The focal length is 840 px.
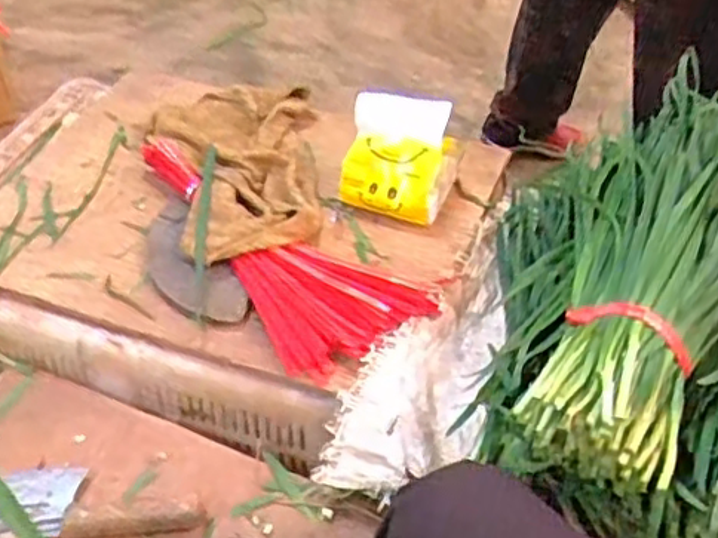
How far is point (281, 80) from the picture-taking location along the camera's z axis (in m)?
1.783

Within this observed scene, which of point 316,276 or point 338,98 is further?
point 338,98

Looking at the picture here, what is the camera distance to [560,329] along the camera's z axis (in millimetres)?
666

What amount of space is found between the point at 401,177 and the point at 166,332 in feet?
0.961

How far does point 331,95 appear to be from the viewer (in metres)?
1.764

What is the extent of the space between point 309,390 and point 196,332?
12.2cm

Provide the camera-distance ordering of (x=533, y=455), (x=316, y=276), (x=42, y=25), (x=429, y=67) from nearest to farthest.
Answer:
(x=533, y=455) < (x=316, y=276) < (x=42, y=25) < (x=429, y=67)

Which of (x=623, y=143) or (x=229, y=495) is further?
(x=623, y=143)

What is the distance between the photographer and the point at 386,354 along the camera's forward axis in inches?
29.69

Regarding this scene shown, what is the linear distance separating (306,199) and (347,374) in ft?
0.781

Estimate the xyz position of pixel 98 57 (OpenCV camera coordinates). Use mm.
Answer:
(-542, -442, 1753)

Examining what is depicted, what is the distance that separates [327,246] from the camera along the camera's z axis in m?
0.858

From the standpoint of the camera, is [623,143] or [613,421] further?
[623,143]

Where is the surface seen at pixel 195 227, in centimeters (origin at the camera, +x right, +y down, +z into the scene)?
(-16.4, -4.2, 84.4)

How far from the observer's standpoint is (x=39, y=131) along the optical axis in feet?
3.421

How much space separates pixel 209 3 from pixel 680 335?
1.613 metres

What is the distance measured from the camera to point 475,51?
1.849m

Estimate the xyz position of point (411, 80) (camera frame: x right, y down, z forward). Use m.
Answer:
(0.122, -0.435, 1.942)

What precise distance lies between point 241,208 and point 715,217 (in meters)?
0.450

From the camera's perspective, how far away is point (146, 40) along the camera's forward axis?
67.64 inches

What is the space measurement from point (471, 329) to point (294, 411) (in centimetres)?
19.1

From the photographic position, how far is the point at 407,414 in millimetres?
723

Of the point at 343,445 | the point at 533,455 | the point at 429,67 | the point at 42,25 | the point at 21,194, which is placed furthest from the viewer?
the point at 429,67
